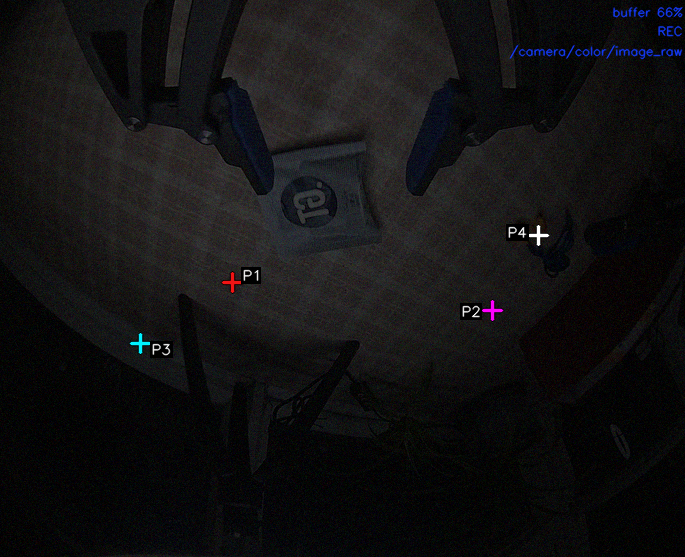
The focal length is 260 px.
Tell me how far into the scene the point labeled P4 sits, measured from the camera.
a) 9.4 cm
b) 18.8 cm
b
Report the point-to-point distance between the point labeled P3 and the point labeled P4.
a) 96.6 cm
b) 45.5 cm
b
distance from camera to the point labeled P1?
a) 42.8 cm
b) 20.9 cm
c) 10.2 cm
b
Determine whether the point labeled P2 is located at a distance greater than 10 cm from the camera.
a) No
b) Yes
b
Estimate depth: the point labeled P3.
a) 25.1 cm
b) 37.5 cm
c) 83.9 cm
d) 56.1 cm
a
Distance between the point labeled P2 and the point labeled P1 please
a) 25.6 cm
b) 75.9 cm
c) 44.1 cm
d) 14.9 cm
a
